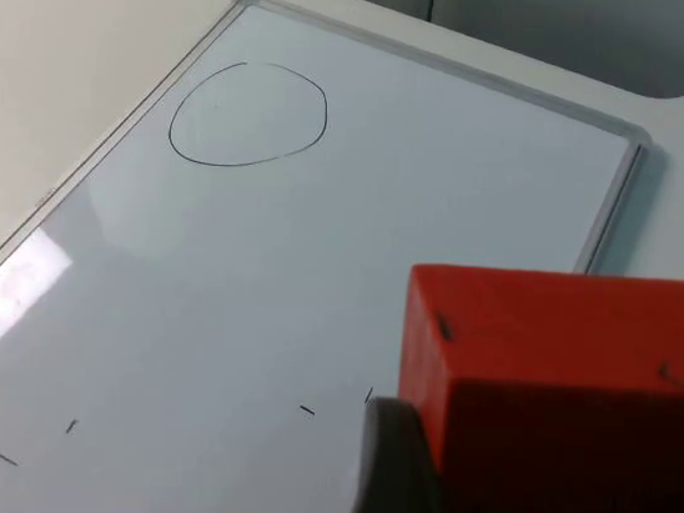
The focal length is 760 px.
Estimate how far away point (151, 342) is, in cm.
51.9
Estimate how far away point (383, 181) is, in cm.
59.9
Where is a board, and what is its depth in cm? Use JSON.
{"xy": [261, 278], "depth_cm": 54.7}
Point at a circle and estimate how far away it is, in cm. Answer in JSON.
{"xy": [249, 114], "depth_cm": 64.3}
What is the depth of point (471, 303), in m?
0.11
